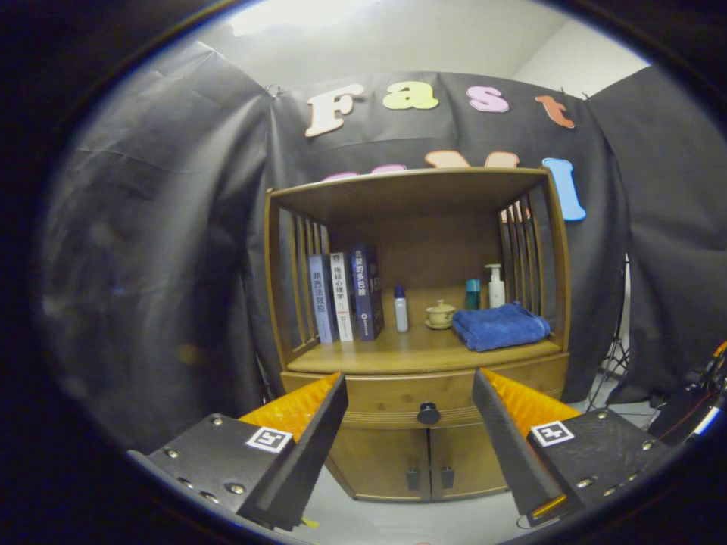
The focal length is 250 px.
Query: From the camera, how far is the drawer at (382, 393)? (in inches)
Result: 15.1 in from the camera.
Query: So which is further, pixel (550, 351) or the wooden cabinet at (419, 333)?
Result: I think the wooden cabinet at (419, 333).
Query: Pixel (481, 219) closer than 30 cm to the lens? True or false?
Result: false
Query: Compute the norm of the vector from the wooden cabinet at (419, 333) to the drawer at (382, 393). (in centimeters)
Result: The distance is about 25.5 cm.
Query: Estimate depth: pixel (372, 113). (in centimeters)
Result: I'd say 81.9 cm.
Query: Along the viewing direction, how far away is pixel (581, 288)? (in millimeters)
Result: Close to 651 mm.
